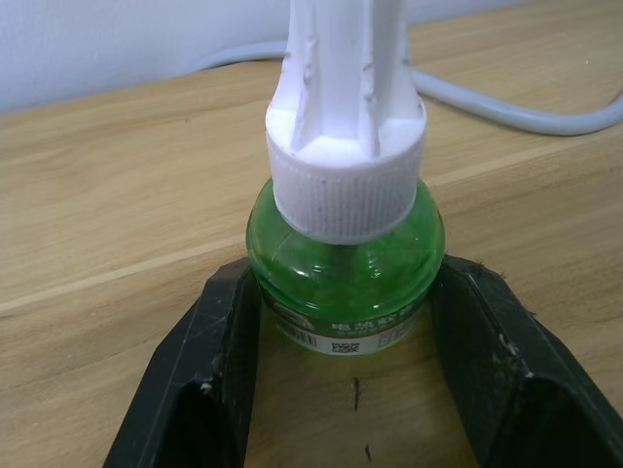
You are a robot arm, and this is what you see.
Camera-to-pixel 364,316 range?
approximately 7.3 centimetres
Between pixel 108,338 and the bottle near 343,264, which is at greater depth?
pixel 108,338
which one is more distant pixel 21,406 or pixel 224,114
pixel 224,114
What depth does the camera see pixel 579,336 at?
approximately 9.0 centimetres
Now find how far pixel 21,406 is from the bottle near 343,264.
approximately 8.2 centimetres
